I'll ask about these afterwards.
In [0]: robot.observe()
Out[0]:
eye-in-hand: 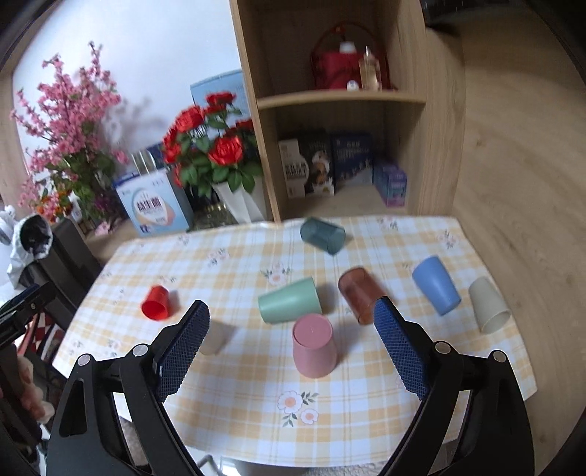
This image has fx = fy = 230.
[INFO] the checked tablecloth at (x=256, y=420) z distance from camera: 265 millimeters
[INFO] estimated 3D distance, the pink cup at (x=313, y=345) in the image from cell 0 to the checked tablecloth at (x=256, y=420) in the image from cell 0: 166 millimeters
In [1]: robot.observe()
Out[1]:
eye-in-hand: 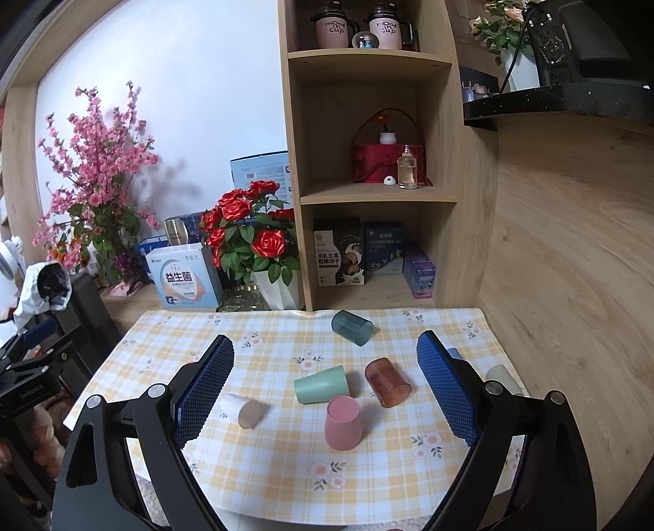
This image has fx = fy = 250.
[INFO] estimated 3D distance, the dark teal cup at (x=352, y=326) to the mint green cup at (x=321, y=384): 192 millimeters
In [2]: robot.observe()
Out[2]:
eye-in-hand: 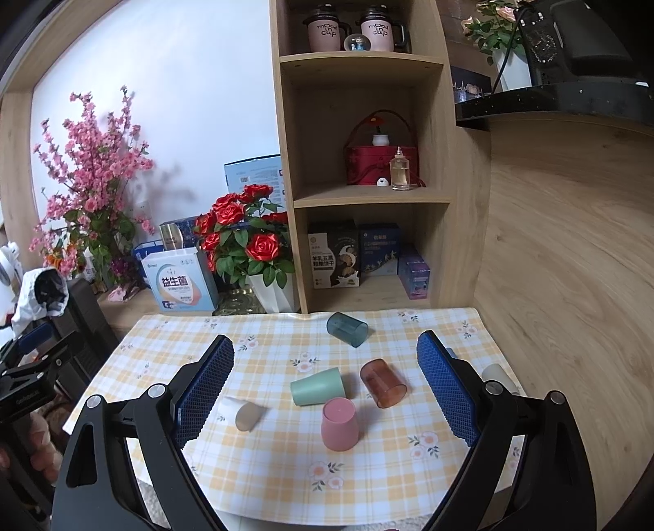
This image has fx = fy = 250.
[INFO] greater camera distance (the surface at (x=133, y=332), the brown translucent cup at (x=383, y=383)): the surface at (x=133, y=332)
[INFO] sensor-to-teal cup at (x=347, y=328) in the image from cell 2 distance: 620 millimeters
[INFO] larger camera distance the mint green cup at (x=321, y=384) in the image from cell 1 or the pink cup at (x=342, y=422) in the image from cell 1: the mint green cup
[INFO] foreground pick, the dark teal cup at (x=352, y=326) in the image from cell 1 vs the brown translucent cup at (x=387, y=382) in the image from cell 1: the brown translucent cup
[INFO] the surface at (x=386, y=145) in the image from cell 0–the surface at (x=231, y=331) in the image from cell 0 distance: 806 millimeters
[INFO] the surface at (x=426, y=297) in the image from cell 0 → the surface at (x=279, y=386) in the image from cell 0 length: 326 millimeters
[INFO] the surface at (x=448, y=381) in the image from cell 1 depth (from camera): 79 millimeters
